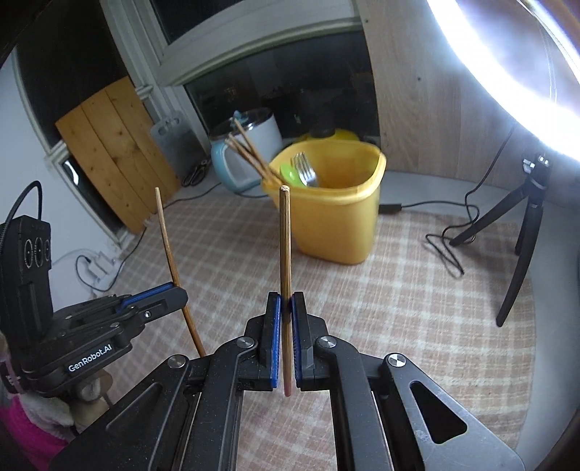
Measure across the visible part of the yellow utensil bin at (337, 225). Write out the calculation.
Physical span ≈ 17.7 cm
Opposite edges: (313, 257), (332, 136)
Span in the image = √((332 - 313)² + (257 - 136)²) = 122 px
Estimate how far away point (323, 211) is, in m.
0.237
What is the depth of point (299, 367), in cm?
7.1
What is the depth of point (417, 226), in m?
0.316
